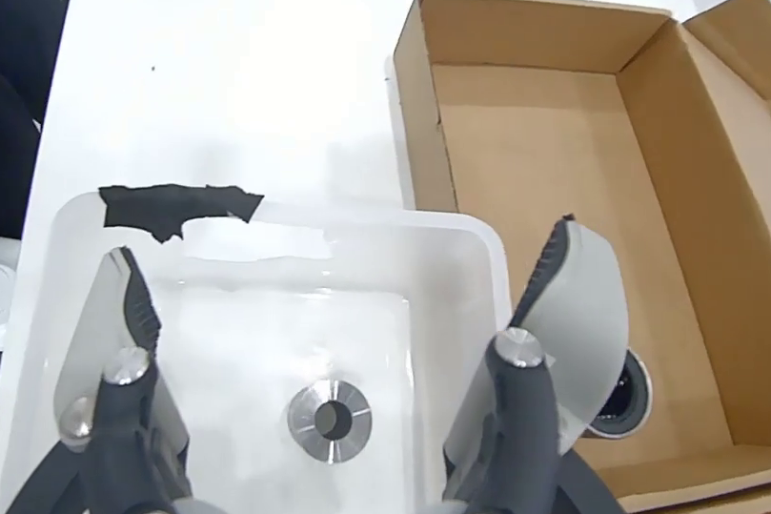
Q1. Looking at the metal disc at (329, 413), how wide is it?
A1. About 0.039 m.

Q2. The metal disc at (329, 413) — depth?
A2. Maybe 0.218 m.

